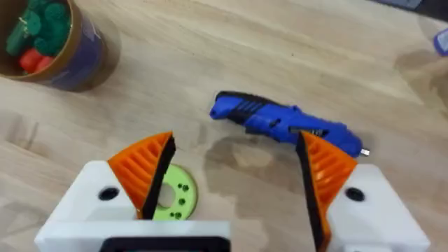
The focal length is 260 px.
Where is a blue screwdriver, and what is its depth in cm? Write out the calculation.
Location: (281, 120)
Edges: (213, 103), (362, 144)
Size in pixels = sqrt((362 - 213)^2 + (144 - 103)^2) = 155 px
True size ≈ 18.7 cm
Distance = focal length * true size / size in pixels = 260 * 18.7 / 155 = 31.4 cm
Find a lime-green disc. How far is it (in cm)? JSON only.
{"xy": [171, 196], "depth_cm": 37.0}
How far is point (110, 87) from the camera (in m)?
0.408
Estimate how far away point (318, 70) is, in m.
0.383
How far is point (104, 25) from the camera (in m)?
0.426
